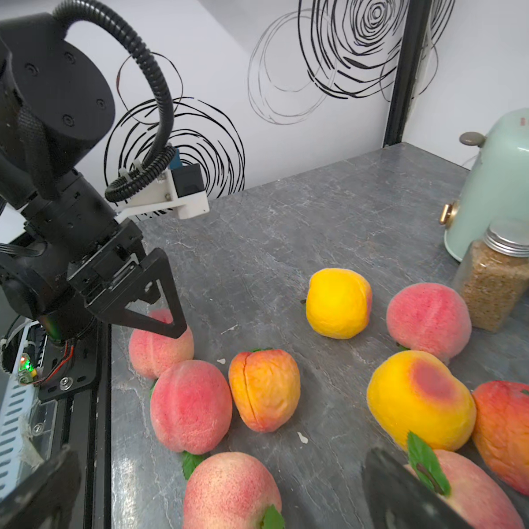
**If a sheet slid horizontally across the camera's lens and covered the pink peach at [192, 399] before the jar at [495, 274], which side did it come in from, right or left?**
left

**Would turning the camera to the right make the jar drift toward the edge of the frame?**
no

